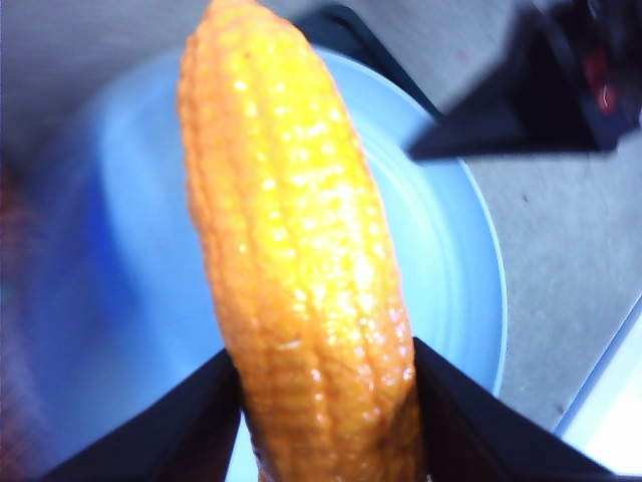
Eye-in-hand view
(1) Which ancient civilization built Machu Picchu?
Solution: The Inca
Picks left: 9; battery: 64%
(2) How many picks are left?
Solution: There are 9 picks left.
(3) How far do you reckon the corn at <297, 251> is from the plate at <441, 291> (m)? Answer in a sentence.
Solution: I'd say 0.247 meters.
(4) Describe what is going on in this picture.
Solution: A bright yellow-orange ear of corn is held up close to the camera between dark gripper fingers. Behind it is a blurry light blue round plate on a grey surface. A dark pointed object is at the upper right, and part of something white shows at the lower right.
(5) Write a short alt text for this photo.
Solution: A yellow-orange ear of corn held by a dark gripper above a light blue plate.
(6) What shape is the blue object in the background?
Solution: Round, like a disc
